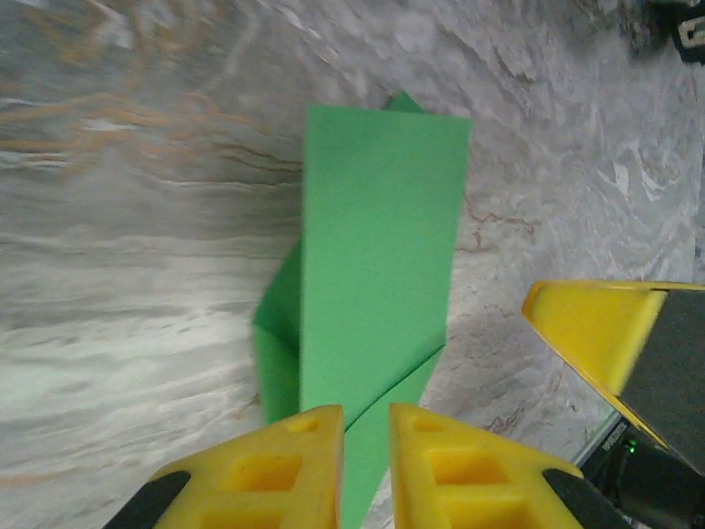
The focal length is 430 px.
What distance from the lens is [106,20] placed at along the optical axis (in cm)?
10.2

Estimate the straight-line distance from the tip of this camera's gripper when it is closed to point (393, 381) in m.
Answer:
0.070

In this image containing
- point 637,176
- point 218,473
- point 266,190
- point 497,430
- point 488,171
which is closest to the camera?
point 218,473

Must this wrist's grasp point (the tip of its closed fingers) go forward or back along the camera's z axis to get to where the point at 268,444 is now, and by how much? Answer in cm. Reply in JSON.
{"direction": "back", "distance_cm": 2.1}

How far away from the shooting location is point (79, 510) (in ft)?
0.367

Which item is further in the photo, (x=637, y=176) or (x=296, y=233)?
(x=637, y=176)

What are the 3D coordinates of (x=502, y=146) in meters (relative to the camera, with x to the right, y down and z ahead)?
(0.073, -0.060, 0.216)

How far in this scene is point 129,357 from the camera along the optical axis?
0.115 m

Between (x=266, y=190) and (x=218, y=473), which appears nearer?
(x=218, y=473)

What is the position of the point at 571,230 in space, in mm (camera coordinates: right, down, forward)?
(137, -22, 276)

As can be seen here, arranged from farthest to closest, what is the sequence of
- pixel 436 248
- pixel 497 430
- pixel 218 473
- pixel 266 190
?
pixel 497 430 > pixel 436 248 > pixel 266 190 > pixel 218 473

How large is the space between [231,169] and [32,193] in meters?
0.049

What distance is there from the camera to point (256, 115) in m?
0.130

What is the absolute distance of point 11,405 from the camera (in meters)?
0.100

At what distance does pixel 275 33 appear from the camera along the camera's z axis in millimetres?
131

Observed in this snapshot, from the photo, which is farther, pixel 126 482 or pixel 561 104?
pixel 561 104

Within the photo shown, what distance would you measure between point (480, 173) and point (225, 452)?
0.175 meters

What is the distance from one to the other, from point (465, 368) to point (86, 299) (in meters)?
0.171

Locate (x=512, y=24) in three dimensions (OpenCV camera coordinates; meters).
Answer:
(0.076, -0.117, 0.209)

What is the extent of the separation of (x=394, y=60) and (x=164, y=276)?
0.114 meters

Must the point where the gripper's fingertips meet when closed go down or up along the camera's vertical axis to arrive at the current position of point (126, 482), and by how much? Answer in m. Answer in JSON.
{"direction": "down", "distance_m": 0.025}

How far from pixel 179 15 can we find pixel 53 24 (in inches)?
1.15

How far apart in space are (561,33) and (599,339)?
189 mm

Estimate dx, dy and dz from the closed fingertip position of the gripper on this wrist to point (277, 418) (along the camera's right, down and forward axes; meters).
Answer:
(-0.029, 0.017, 0.054)

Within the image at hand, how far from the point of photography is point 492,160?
21.1 centimetres

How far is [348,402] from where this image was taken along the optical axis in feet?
0.470

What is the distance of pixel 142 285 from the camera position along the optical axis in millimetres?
115
